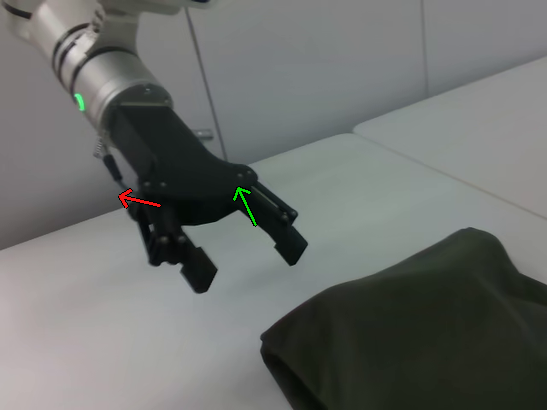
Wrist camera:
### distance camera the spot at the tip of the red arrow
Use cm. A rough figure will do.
80

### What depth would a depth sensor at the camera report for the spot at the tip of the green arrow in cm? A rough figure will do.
36

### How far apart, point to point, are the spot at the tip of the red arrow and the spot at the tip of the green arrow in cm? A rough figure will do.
49

